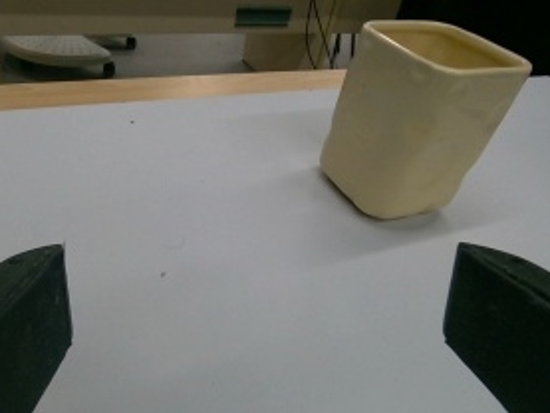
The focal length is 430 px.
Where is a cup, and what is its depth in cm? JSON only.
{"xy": [433, 82], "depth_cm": 22.7}
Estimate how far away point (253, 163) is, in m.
0.336
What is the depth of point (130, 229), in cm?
26.6
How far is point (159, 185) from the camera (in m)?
0.302
